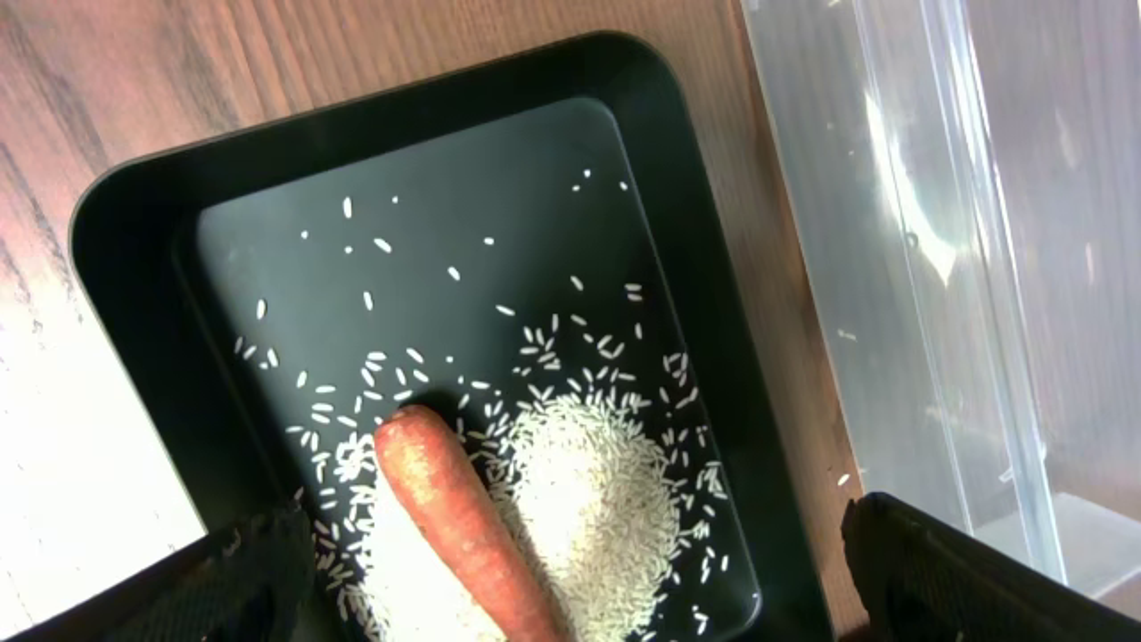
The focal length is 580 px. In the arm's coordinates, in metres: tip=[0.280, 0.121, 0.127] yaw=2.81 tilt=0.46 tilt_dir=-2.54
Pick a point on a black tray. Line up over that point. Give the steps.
Black tray: pixel (457, 154)
Where the gripper would land: (474, 377)
Error right in the image ≈ -0.006 m
Error up in the image ≈ 0.084 m
Image right, in the arm's axes = (cos(yaw), sin(yaw)) = (cos(2.81), sin(2.81)) = (-0.946, 0.326)
Image up, in the arm's axes = (-sin(yaw), cos(yaw)) = (-0.326, -0.946)
Move = error right × image right + error up × image up = -0.006 × (-0.946, 0.326) + 0.084 × (-0.326, -0.946) = (-0.022, -0.081) m
Goal = tip + move = (0.280, 0.121) + (-0.022, -0.081) = (0.258, 0.040) m
Distance to move = √((-0.022)² + (-0.081)²) = 0.084 m
Lined up already (within 0.02 m)? 0.084 ≥ 0.02, so no
